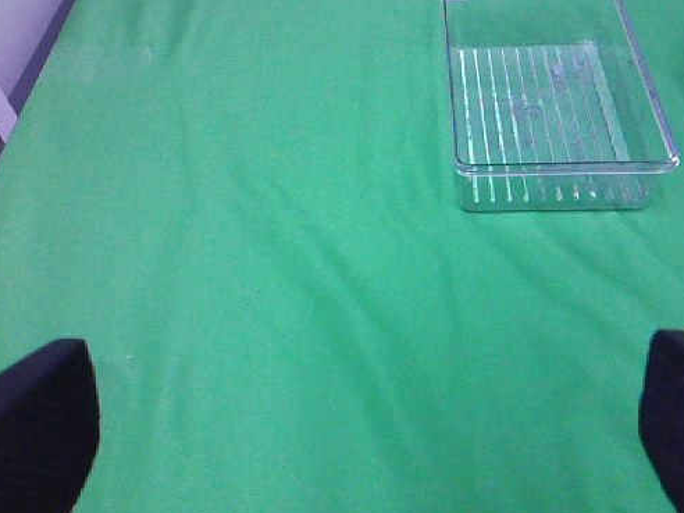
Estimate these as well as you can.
Now determine: pixel column 666, row 52 or pixel column 346, row 346, which is farther from the camera?
Pixel column 666, row 52 is further.
Which of pixel column 111, row 25 and pixel column 409, row 346 is the camera farther from?
Pixel column 111, row 25 is further.
i need the depth for pixel column 323, row 199
(in centimeters)
Approximately 46.5 cm.
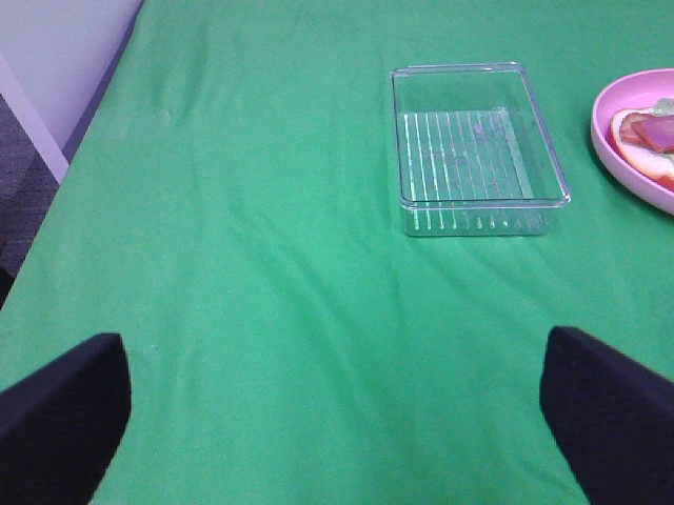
Now determine: pixel column 489, row 224 or pixel column 192, row 465, which is farther from the camera?
Pixel column 489, row 224 is further.
Which of pixel column 141, row 330 and pixel column 106, row 478 is the camera farther from?
Pixel column 141, row 330 is further.
i need the depth for pixel column 24, row 159
(in centimeters)
Approximately 173.9 cm.
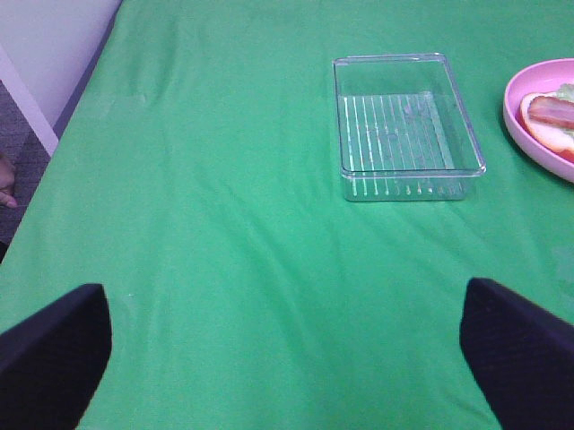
Now determine: pixel column 132, row 136 or pixel column 256, row 222, which is farther from the camera?
Pixel column 132, row 136 is further.
Which of pixel column 264, row 73 and pixel column 352, row 227 is the camera farther from?
Pixel column 264, row 73 is further.
i need the depth for pixel column 500, row 111
(in centimeters)
Approximately 53.2 cm.
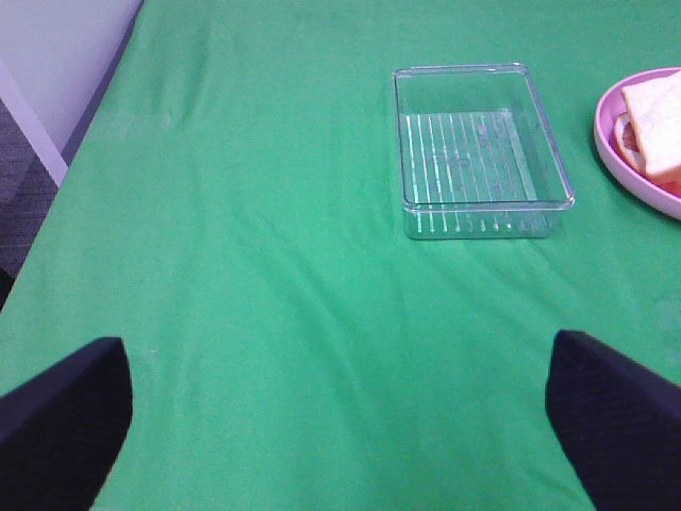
Now determine: pixel column 549, row 228 or pixel column 632, row 88, which is farther from the camera?
Pixel column 632, row 88 is further.
Which of pixel column 624, row 136 and pixel column 155, row 339 is the camera farther from?
Pixel column 624, row 136 is further.
i need the depth for pixel column 127, row 213
(in centimeters)
Approximately 48.9 cm.
